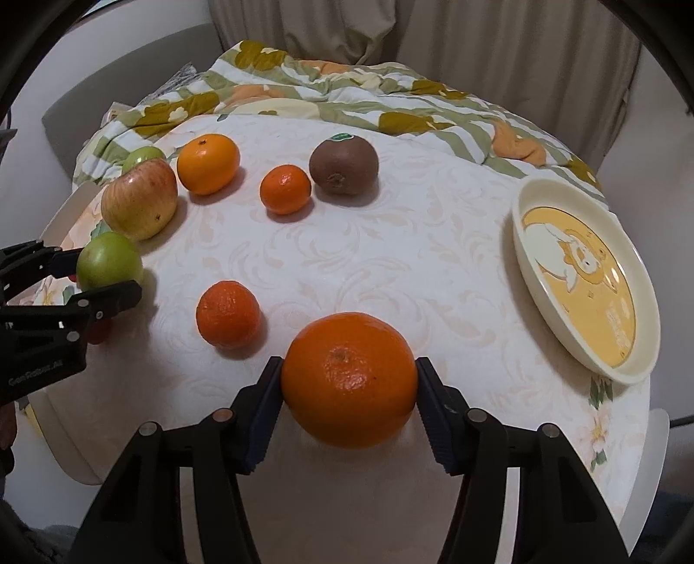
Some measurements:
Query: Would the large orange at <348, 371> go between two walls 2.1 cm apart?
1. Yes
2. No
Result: 2.
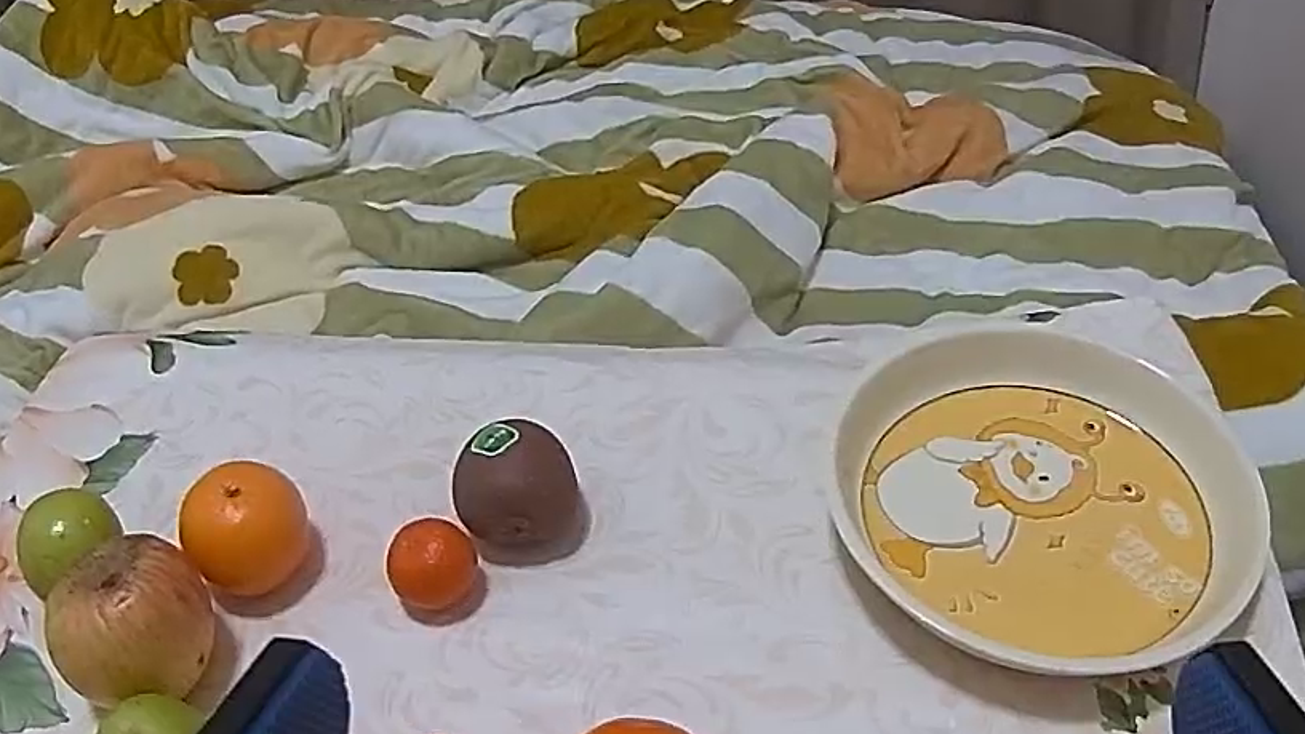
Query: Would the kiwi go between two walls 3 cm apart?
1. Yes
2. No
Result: 2.
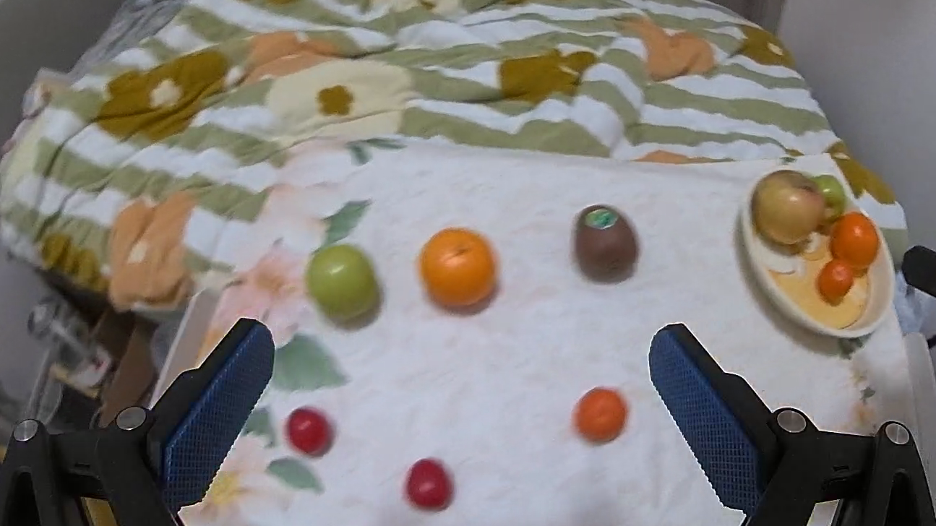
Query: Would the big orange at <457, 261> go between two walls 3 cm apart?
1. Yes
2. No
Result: 2.
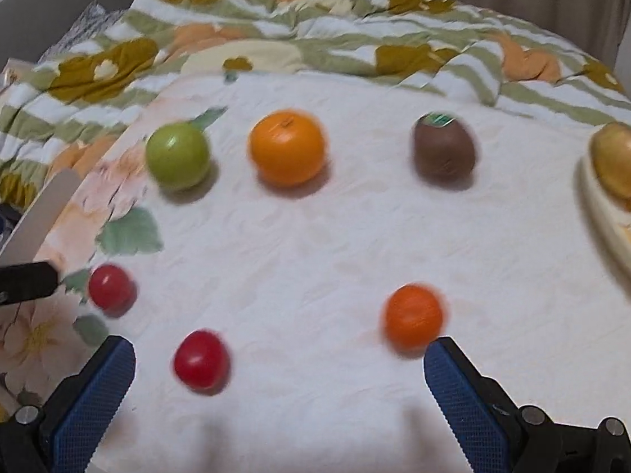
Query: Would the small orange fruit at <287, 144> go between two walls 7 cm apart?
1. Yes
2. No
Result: 1.
